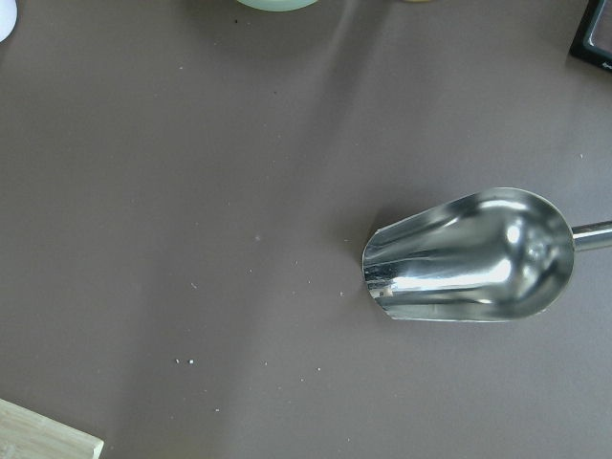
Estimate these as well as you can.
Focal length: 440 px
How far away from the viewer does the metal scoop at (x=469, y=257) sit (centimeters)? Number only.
32.6
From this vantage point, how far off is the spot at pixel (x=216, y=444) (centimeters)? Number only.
35.4
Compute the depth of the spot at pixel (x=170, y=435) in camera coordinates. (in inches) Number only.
13.9
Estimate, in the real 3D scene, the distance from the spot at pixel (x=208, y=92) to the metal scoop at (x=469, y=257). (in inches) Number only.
9.4
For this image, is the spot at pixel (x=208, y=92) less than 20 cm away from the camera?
no
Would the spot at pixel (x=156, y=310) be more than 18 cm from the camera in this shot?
yes
